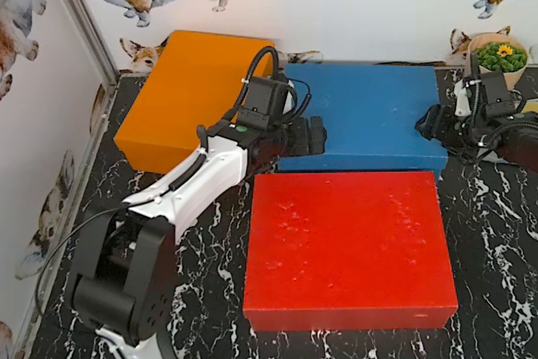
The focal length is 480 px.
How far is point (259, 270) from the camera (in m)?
0.79
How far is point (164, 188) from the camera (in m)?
0.54
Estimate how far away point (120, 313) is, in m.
0.47
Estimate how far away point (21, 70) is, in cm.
86.2
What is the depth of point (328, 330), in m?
0.84
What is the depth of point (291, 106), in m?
0.78
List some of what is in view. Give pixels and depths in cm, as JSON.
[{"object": "red shoebox", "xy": [374, 251], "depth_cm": 79.2}]
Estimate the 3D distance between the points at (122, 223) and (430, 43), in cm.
91.8
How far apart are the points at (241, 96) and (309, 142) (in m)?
0.15
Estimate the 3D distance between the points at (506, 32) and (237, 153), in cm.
84.7
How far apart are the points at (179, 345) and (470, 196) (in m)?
0.62
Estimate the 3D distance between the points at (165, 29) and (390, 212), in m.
0.70
